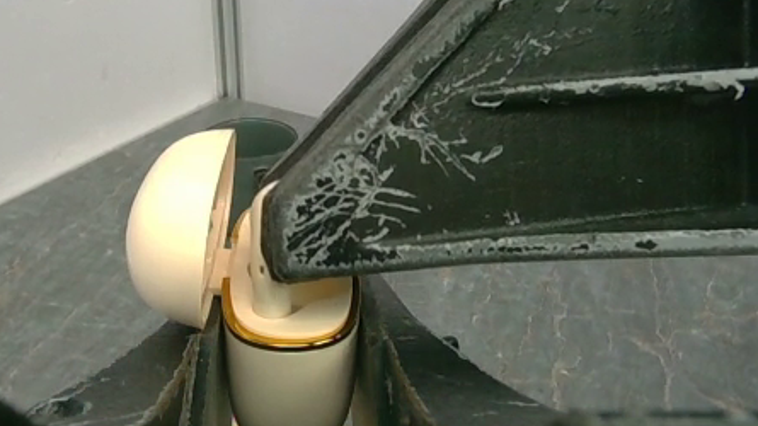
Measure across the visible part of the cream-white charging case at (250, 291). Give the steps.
Real size ≈ 5.1 cm
Opposite edges: (154, 164), (345, 417)
Size in the image = √((345 − 154)² + (417 − 164)²) = 317 px
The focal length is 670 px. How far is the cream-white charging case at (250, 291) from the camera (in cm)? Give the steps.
Depth = focal length × real size ÷ size in the image = 670 × 5.1 ÷ 317 = 10.8 cm
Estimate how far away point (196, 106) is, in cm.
95.0
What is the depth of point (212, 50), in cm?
95.3
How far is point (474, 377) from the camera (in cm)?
8.9
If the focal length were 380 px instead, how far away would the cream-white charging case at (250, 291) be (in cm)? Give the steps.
Depth = focal length × real size ÷ size in the image = 380 × 5.1 ÷ 317 = 6.1 cm
